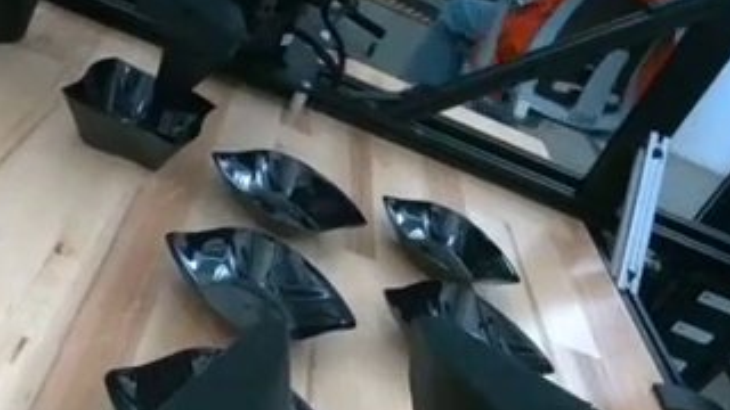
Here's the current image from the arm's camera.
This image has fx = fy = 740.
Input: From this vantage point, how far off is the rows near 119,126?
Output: Depth: 461 mm.
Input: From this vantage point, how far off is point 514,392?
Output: Depth: 81 mm.
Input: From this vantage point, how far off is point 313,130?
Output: Depth: 642 mm.
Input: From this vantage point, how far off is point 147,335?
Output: Depth: 358 mm.
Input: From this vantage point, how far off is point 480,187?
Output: Depth: 700 mm.
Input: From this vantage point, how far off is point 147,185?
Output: Depth: 466 mm.
